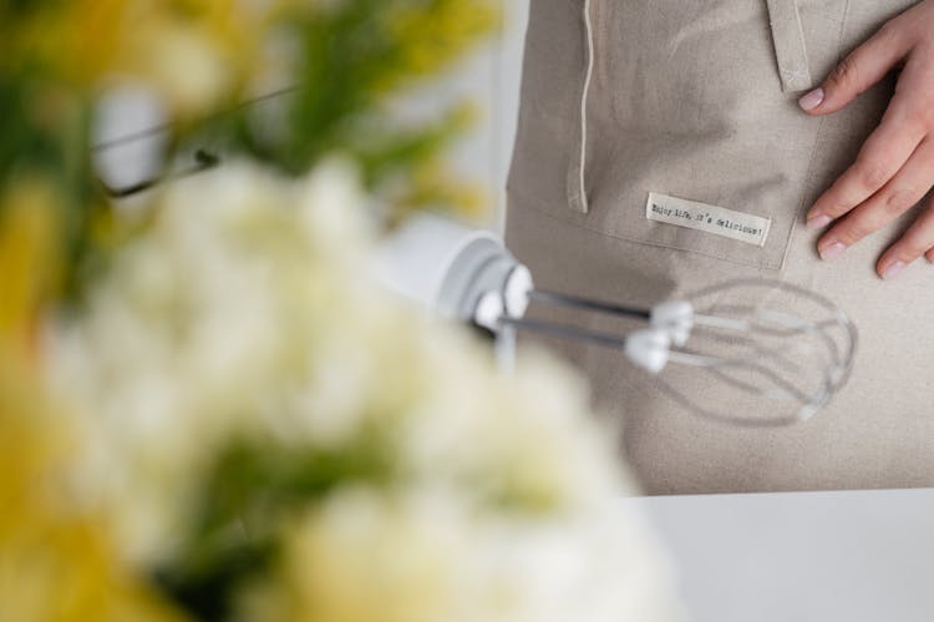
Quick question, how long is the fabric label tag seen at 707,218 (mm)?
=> 62 mm
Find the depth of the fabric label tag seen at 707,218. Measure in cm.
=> 72.5 cm
